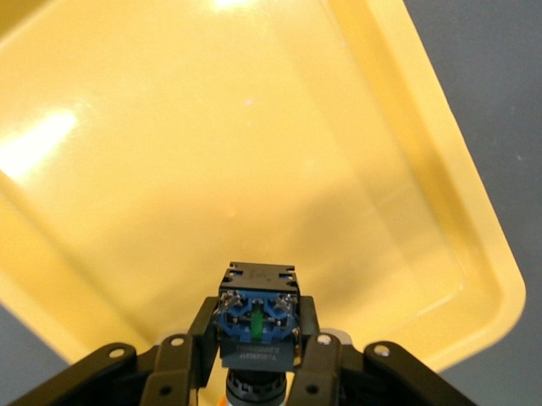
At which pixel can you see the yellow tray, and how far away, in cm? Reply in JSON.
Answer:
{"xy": [474, 245], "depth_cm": 20.6}

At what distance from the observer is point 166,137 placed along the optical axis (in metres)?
0.19

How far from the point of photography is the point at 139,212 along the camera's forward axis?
0.20 m

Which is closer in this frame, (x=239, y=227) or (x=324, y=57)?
(x=324, y=57)

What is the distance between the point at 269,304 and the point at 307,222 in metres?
0.08

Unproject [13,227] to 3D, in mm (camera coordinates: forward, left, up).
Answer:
(191, 153, -14)

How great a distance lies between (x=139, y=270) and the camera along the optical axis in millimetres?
214

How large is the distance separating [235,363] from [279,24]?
0.557 feet

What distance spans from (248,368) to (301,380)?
0.06 m

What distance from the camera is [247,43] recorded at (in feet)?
0.58

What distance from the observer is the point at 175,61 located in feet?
0.58

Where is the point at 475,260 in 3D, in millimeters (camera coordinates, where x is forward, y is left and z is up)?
(214, -133, -37)

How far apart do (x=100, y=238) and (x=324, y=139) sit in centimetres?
15.3

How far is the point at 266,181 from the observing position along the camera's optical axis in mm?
201

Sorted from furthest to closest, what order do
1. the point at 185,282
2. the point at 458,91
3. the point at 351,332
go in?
the point at 351,332, the point at 185,282, the point at 458,91

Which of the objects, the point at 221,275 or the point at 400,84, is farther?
the point at 221,275

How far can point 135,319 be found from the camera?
0.23 meters

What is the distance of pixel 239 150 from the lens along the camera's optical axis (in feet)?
0.64
